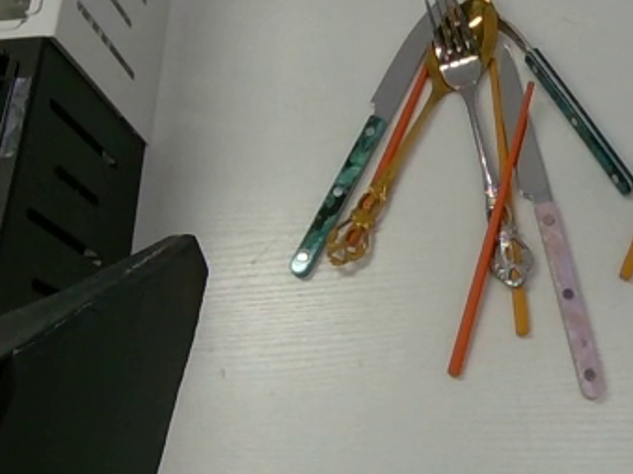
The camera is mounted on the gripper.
To keep the teal-handled knife at pixel [399, 77] from colliding with the orange stick at pixel [520, 129], which sideways direction in the image should it not be moved, left or right? Format: JSON

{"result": "right"}

If this image were displayed mirrored, would the orange stick at pixel [520, 129] show up on the right or left half? Format: JSON

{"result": "left"}

